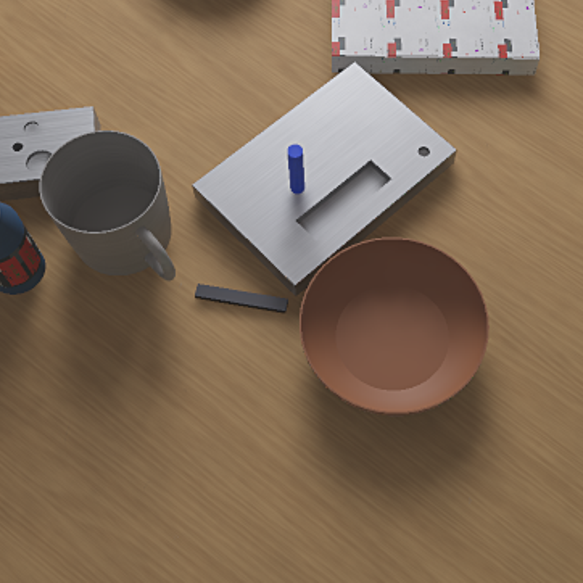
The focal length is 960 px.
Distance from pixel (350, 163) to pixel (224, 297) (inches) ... 6.6
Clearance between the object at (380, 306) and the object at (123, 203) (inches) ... 4.3
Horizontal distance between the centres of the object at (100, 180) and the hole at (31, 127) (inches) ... 4.9
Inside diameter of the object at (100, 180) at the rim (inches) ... 3.7
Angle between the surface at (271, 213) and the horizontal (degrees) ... 0
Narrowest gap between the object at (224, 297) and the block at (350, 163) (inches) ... 0.3
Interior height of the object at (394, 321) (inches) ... 1.3
